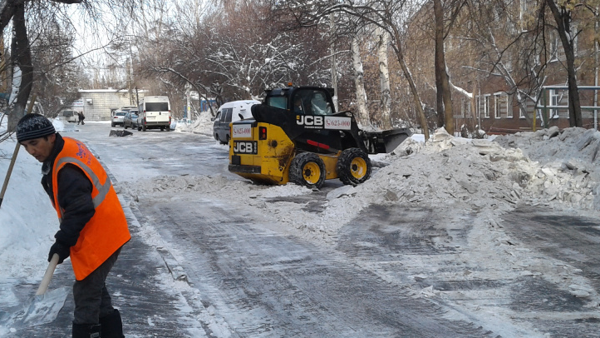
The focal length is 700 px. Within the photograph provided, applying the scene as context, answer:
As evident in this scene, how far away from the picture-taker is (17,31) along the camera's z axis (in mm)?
12130

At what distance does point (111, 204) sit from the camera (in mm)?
4550

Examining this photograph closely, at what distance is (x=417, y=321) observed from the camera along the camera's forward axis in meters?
5.66

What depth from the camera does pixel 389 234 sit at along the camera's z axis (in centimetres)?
951

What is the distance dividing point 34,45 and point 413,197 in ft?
24.2

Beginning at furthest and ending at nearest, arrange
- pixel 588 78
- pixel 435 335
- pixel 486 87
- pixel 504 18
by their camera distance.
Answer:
pixel 486 87 > pixel 588 78 > pixel 504 18 > pixel 435 335

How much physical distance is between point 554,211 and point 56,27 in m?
9.76

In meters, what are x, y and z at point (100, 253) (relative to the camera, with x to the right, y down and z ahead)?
(-1.27, 0.54, 4.43)

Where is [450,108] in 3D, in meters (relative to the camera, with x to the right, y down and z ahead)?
(4.42, -1.77, 20.96)

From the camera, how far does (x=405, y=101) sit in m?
41.8

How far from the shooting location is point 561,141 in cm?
1436

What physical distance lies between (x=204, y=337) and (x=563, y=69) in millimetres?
33449

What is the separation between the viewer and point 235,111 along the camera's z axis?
29.9 metres

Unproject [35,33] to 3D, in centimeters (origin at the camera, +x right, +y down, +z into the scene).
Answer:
(-491, -250, 1307)

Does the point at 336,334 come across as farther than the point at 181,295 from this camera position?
No

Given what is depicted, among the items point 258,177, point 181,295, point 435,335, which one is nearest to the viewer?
point 435,335

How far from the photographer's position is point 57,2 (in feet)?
44.2

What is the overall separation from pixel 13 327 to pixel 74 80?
23.1 metres

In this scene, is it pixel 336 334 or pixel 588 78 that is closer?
pixel 336 334

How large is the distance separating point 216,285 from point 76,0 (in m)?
8.47

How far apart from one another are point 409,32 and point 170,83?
34.5 meters

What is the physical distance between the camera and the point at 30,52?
1199 cm
